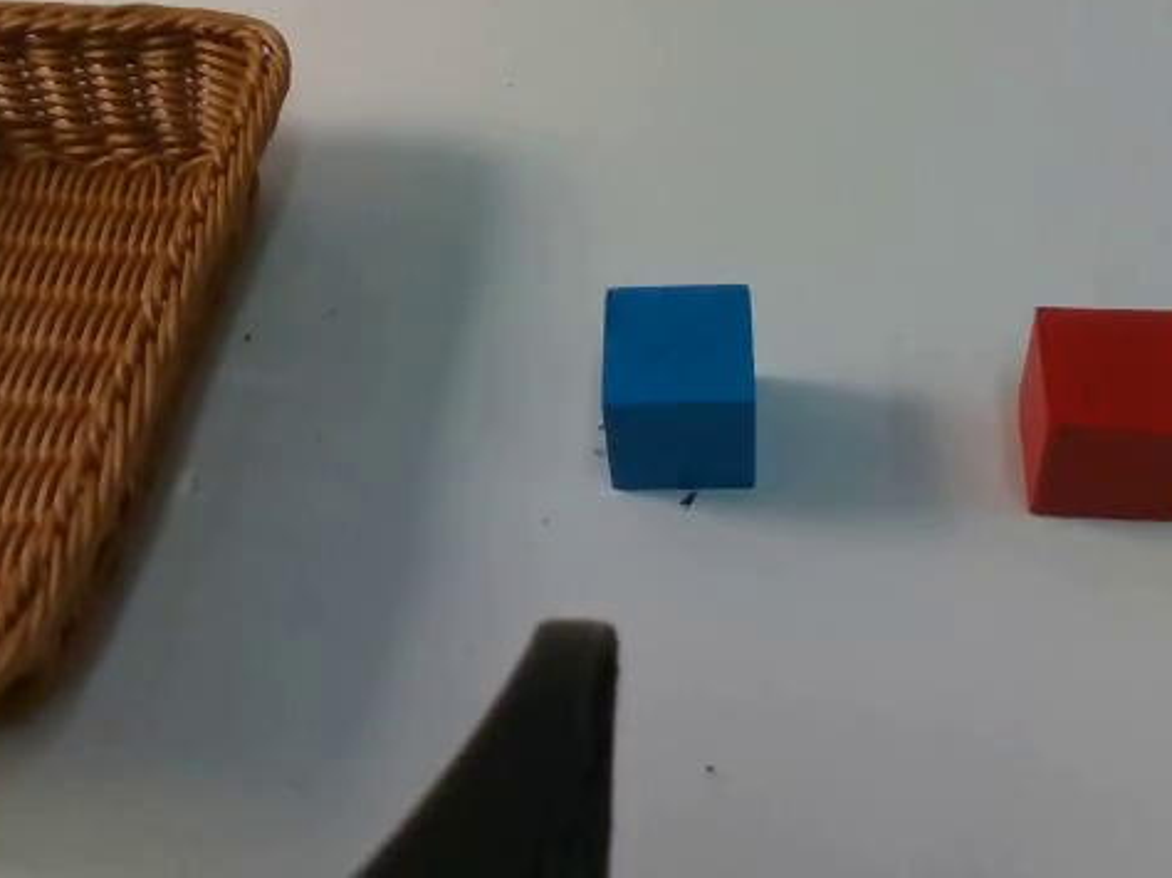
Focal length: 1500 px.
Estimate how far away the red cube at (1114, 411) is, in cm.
48.3
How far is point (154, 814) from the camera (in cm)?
44.4
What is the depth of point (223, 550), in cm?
50.1
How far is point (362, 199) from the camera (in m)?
0.606
